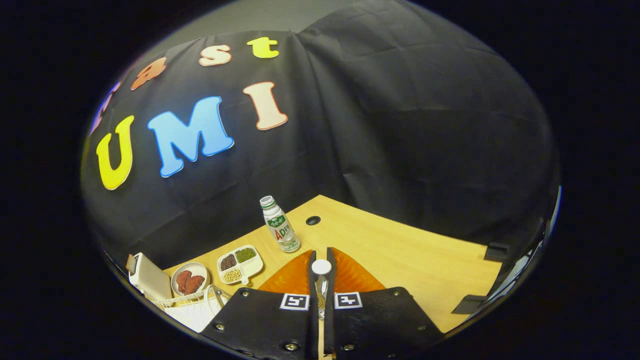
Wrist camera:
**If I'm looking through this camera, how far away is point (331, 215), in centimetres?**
57.6 cm

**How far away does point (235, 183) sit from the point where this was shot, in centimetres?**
63.8 cm

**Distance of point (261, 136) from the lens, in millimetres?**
686 mm

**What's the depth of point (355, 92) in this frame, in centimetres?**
64.4 cm

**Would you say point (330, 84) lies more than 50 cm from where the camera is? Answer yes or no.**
yes

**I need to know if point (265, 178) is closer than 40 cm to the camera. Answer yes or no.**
no

